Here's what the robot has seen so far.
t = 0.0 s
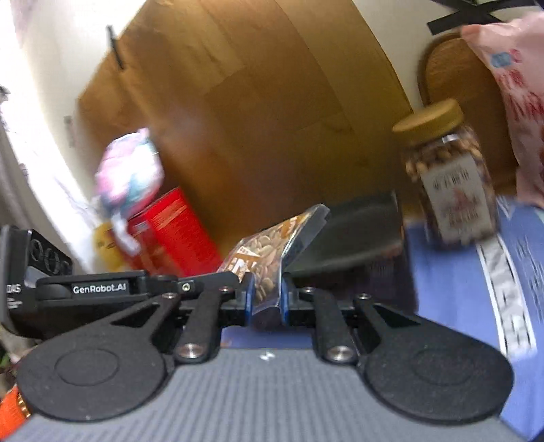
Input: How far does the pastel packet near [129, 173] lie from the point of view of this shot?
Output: 38.0 cm
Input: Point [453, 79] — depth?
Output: 20.7 cm
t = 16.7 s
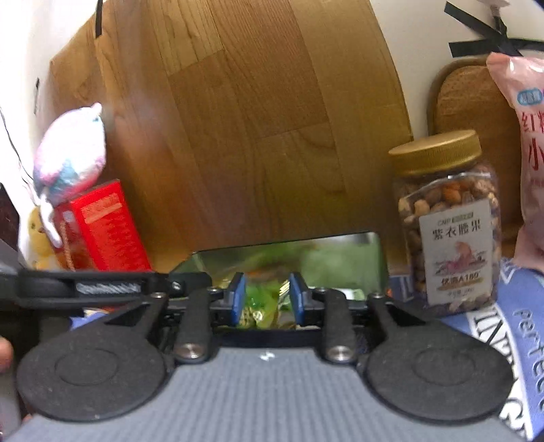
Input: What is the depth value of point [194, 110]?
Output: 29.1 cm
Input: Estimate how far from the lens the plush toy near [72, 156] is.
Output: 27.5 cm
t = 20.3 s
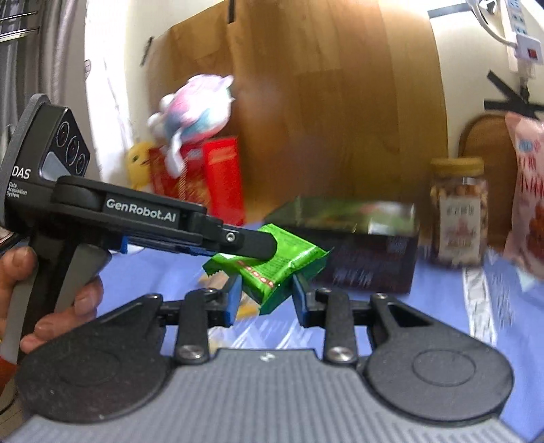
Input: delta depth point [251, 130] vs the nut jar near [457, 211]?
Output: 24.7 cm
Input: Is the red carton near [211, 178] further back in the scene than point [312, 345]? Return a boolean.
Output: True
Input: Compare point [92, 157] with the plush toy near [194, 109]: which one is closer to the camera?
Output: The plush toy near [194, 109]
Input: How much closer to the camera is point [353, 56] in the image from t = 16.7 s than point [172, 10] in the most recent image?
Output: 27.7 cm
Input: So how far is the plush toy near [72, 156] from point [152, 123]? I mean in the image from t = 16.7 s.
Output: 13.1 cm
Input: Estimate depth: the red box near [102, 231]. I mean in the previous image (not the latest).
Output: 31.9 cm
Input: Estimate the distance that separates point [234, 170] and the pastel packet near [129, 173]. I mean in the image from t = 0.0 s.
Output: 18.3 cm
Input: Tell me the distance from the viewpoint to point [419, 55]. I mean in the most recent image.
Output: 29.0 cm
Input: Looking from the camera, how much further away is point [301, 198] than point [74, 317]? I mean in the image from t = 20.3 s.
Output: 31.9 cm
